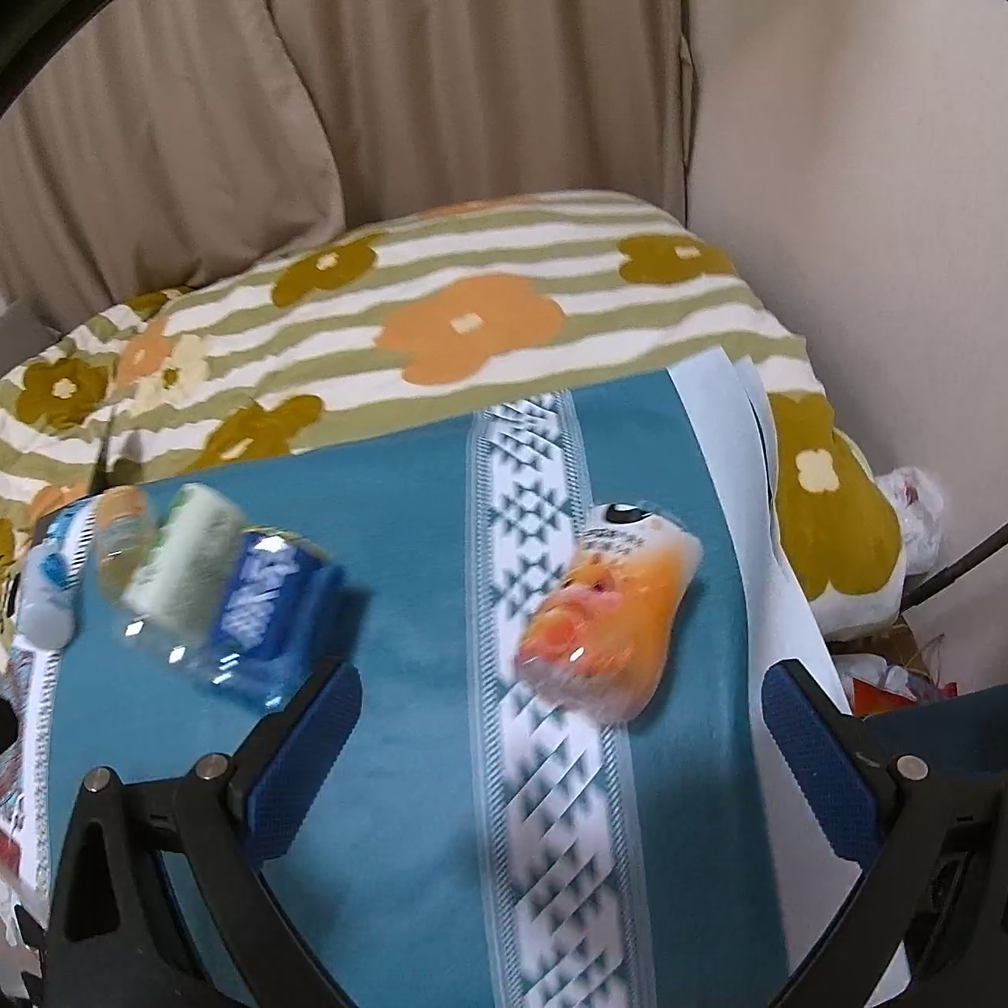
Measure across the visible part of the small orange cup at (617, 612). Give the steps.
Physical span ≈ 5.1 cm
Edges: (558, 586), (672, 637)
Span in pixels = √((672 - 558)² + (637 - 586)²) = 125 px
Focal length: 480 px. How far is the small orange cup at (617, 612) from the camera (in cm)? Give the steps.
Distance from the camera = focal length × physical span / span in pixels = 480 × 5.1 / 125 = 19.6 cm
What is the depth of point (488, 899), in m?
0.164
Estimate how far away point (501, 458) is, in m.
0.293
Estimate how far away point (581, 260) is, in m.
0.764
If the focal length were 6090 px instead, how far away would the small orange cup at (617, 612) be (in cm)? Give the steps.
Distance from the camera = focal length × physical span / span in pixels = 6090 × 5.1 / 125 = 248.5 cm
